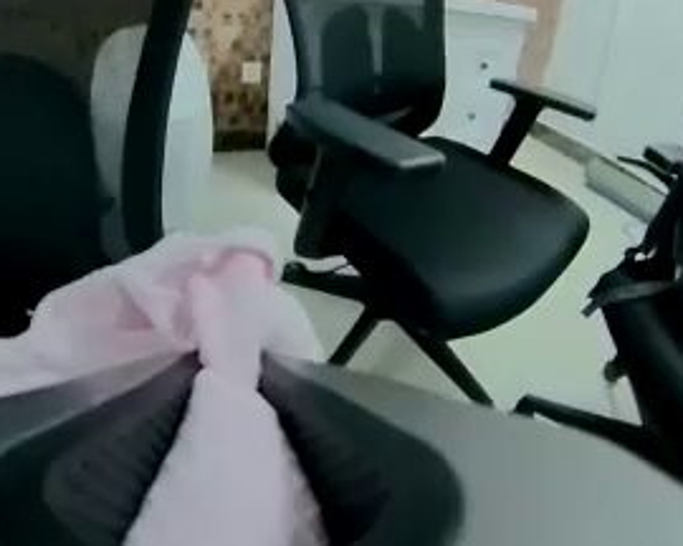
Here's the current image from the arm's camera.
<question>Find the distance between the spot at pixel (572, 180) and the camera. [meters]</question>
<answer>1.994 m</answer>
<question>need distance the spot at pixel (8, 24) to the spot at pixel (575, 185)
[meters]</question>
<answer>2.338 m</answer>
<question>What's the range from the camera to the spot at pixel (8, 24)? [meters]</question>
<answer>0.193 m</answer>
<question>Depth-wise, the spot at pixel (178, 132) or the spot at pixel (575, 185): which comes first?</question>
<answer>The spot at pixel (178, 132)</answer>
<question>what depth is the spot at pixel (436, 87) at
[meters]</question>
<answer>0.867 m</answer>
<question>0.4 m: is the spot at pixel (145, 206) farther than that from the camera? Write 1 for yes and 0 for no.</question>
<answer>0</answer>
